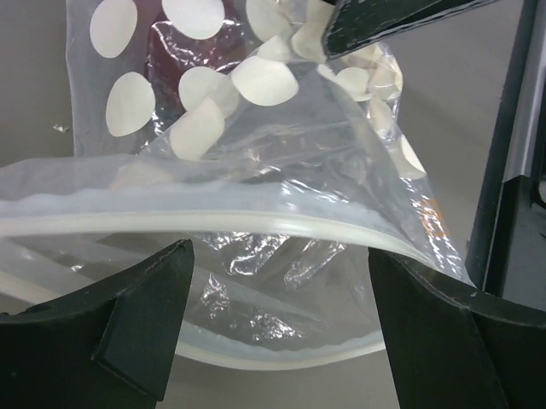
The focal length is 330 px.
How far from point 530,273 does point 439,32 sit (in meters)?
0.25

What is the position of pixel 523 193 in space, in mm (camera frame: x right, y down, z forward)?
(234, -11, 314)

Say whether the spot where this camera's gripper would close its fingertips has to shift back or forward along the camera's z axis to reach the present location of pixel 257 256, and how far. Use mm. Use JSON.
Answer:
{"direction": "forward", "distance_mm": 59}

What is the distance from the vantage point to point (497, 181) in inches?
12.74

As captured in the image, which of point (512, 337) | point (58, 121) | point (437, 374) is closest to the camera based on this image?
point (512, 337)

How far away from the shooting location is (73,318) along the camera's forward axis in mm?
66

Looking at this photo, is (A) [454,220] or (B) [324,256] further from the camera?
(A) [454,220]

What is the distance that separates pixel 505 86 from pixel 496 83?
19 mm

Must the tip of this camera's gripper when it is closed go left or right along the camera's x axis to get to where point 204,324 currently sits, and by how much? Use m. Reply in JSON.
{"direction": "left", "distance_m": 0.043}

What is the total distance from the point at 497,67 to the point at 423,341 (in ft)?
1.26

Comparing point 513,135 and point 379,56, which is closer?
point 379,56

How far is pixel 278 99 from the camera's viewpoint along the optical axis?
5.87 inches

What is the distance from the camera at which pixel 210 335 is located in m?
0.19

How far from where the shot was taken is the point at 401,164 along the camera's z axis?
0.21 metres

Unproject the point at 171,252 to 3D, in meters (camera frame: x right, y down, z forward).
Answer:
(-0.040, 0.018, 0.125)

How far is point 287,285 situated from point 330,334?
43 mm

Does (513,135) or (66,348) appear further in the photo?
(513,135)

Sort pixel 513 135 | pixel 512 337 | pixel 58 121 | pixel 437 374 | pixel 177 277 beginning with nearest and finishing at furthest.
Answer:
pixel 512 337 → pixel 437 374 → pixel 177 277 → pixel 58 121 → pixel 513 135

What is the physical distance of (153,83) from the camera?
15.6cm

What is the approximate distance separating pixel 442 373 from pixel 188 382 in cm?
15.1

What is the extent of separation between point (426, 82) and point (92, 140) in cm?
28.9

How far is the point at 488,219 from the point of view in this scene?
30.4cm

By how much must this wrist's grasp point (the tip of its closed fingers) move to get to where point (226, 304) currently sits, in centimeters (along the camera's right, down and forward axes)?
(-3.1, 4.0, 4.8)

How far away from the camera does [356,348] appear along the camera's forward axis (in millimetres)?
218

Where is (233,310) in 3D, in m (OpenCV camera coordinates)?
(-0.026, 0.063, 0.198)

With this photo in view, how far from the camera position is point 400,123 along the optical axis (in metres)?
0.29

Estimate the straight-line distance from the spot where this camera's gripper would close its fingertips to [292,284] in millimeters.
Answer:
75
